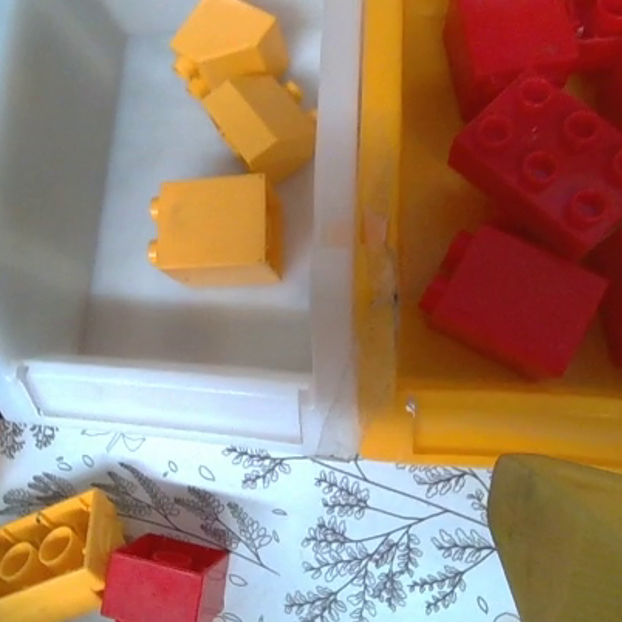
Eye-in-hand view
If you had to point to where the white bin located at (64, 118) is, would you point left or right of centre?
left

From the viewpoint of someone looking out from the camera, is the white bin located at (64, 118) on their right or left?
left

